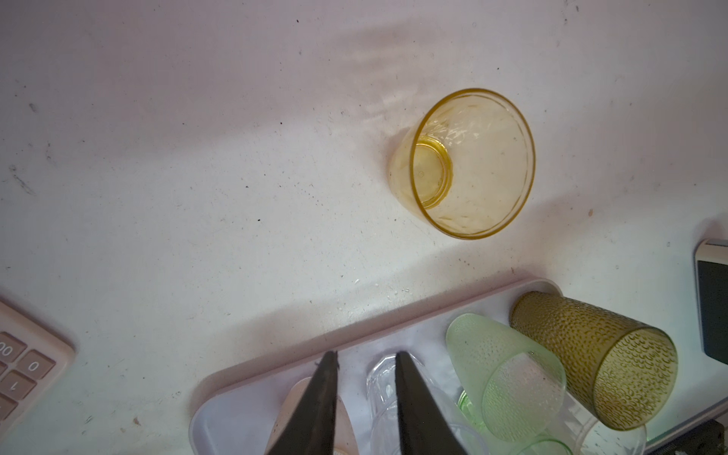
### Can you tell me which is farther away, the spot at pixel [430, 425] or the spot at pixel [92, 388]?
The spot at pixel [92, 388].

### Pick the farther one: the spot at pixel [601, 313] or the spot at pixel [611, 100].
The spot at pixel [611, 100].

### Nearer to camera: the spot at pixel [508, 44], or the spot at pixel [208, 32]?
The spot at pixel [208, 32].

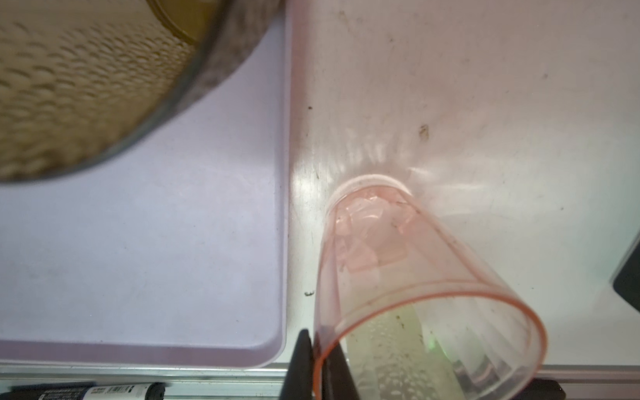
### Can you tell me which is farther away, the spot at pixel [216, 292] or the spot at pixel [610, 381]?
The spot at pixel [610, 381].

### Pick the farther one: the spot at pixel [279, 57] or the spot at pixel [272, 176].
The spot at pixel [272, 176].

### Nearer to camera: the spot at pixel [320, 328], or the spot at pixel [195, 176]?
The spot at pixel [320, 328].

